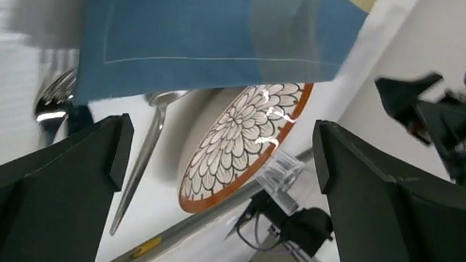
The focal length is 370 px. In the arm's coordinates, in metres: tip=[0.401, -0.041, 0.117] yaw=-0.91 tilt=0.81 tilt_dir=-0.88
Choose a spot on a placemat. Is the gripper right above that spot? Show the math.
Placemat: pixel (208, 8)
Spot straight below the gripper: (92, 22)
Offset right in the picture ≈ 0.083 m
Offset up in the picture ≈ -0.039 m, after correcting for the viewing angle (in raw pixels, the point is above the landing spot)
Picture right, in the arm's axes = (cos(yaw), sin(yaw)) = (cos(-0.91), sin(-0.91)) = (0.614, -0.790)
Picture up, in the arm's axes = (-sin(yaw), cos(yaw)) = (0.790, 0.614)
Move = offset right · picture right + offset up · picture up = 0.083 · (0.614, -0.790) + (-0.039) · (0.790, 0.614) = (0.020, -0.090) m
Goal = tip + move = (0.401, -0.041) + (0.020, -0.090) = (0.421, -0.131) m
Length of the move = √(0.020² + (-0.090)²) = 0.092 m
Lined up (within 0.02 m)? 0.092 ≥ 0.02, so no
